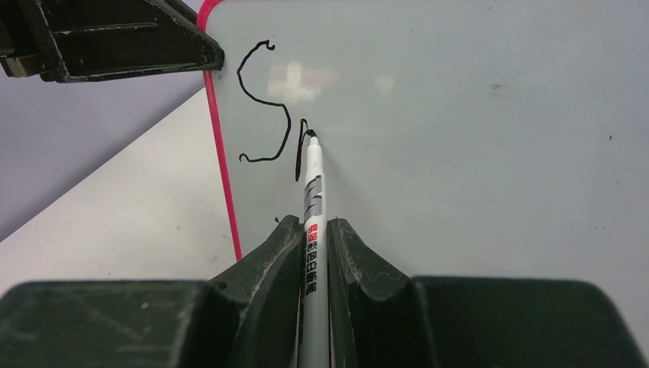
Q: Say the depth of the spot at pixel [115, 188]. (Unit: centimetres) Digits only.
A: 50.1
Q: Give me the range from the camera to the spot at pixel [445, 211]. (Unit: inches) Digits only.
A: 7.1
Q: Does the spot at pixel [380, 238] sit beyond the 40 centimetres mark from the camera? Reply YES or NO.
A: NO.
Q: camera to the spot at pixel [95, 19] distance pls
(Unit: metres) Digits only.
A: 0.165
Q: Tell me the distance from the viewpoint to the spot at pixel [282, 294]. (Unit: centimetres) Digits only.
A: 6.6
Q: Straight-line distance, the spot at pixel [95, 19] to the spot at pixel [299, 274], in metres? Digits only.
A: 0.164
